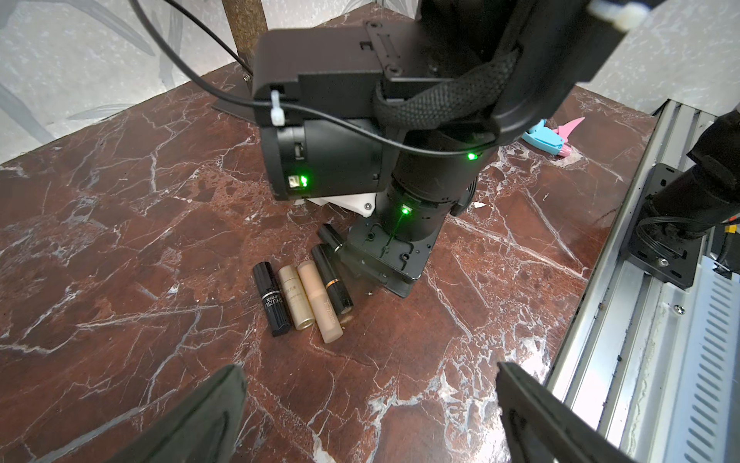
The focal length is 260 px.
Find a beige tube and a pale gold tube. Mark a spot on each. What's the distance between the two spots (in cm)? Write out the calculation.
Beige tube: at (327, 322), depth ~ 25.8 cm
Pale gold tube: at (296, 299), depth ~ 26.8 cm
Gap in the image plane ~ 3.8 cm
Depth gap = 26.8 - 25.8 = 1.0 cm
Distance = sqrt(gap in the image plane**2 + depth gap**2) = sqrt(3.8**2 + 1.0**2) = 3.9 cm
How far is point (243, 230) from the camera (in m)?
0.332
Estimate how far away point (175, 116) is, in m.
0.445
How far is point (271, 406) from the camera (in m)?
0.236
